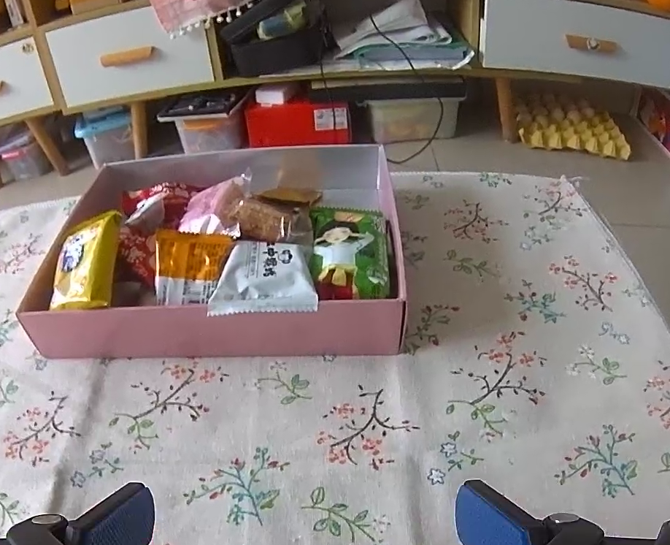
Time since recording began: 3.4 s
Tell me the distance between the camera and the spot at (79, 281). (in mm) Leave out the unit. 323
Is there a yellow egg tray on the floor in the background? Yes, there is a yellow egg tray on the floor at the right.
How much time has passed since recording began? 3.4 seconds
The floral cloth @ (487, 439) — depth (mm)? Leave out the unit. 280
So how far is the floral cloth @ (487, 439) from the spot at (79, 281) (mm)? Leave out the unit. 266
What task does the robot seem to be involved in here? picking or placing packaged snacks
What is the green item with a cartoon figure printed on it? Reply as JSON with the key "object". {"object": "snack packet"}
